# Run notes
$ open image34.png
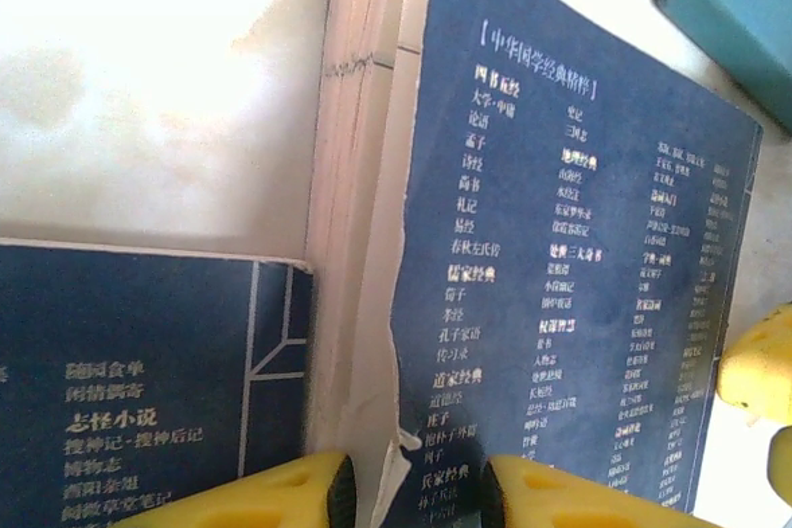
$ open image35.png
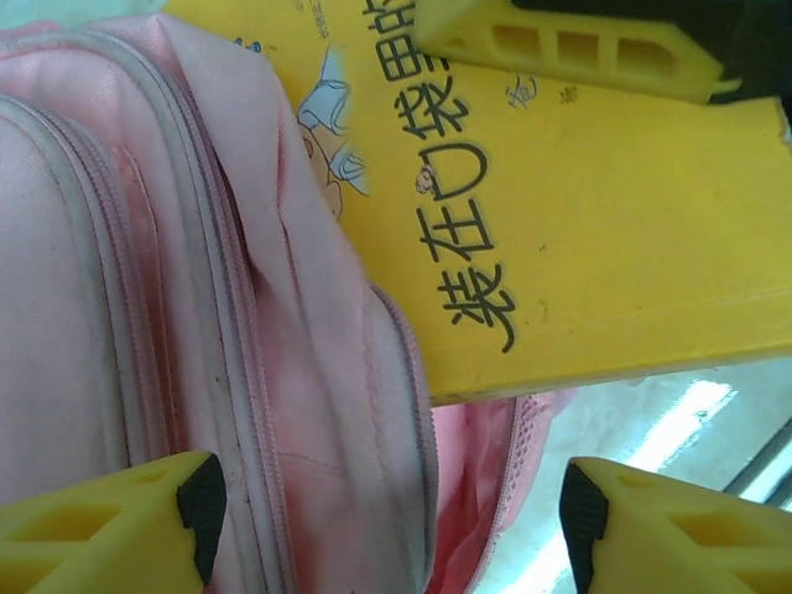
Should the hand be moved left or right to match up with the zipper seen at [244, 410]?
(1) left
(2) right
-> (1)
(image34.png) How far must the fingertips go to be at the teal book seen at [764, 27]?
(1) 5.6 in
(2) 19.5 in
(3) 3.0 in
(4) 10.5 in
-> (1)
